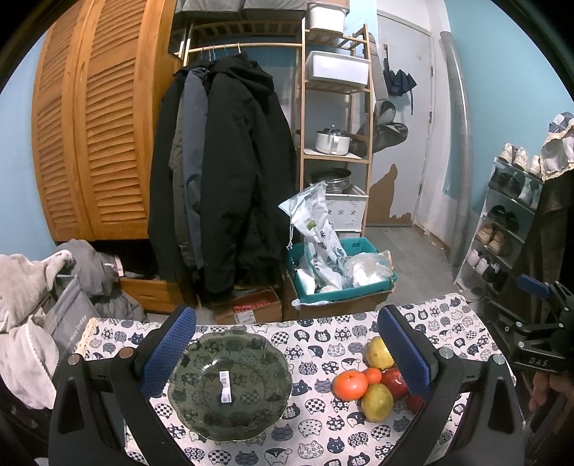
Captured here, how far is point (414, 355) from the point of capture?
68 mm

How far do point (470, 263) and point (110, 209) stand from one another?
74.59 inches

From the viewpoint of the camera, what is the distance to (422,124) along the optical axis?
1.44 metres

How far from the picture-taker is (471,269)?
1.04 meters

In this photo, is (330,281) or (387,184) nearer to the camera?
(330,281)

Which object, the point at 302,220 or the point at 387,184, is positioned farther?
the point at 387,184

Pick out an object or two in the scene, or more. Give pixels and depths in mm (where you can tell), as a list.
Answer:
- cat-print tablecloth (315, 441)
- fruit (350, 384): 329 mm
- dark green glass bowl (229, 385)

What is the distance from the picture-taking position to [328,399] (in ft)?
1.12

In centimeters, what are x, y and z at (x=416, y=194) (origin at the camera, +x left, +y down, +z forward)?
(-123.0, -44.9, 176.8)

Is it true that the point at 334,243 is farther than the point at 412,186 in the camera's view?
No

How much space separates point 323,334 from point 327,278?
25.0 centimetres

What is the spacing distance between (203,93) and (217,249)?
1.572ft

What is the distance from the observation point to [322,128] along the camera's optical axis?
1008mm

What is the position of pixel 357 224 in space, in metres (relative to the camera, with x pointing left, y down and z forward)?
(-0.314, -0.074, 0.918)

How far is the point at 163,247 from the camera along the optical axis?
25.24 inches

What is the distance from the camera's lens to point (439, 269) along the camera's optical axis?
132.3 cm

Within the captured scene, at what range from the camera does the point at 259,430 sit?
28.8 centimetres

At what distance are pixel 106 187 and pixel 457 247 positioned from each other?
2108 mm
